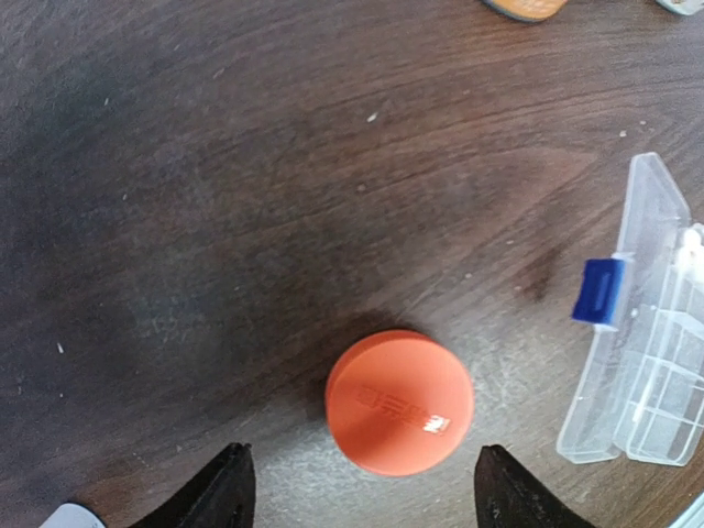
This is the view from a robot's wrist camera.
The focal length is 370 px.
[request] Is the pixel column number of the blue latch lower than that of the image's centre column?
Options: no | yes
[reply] no
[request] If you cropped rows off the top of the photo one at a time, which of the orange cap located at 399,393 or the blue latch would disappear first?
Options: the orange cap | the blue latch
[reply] the blue latch
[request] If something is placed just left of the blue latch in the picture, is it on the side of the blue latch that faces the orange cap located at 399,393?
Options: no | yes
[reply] yes
